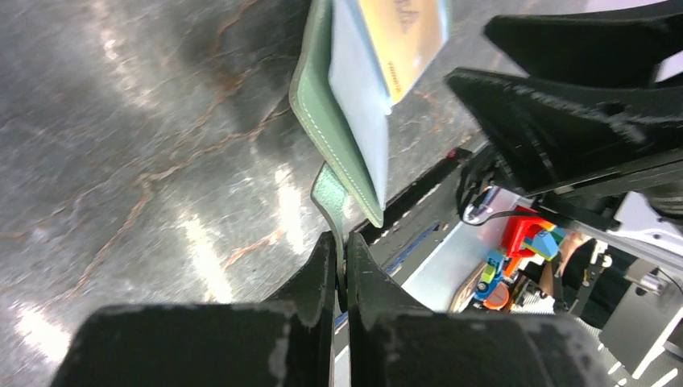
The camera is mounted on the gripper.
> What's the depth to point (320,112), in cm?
11.3cm, roughly.
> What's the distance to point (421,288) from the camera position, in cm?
48.3cm from the camera.
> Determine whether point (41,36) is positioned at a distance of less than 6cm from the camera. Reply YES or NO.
NO
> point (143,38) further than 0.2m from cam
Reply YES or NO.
NO
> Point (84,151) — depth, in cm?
Around 10.8cm.
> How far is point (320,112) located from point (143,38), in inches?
About 2.3in.
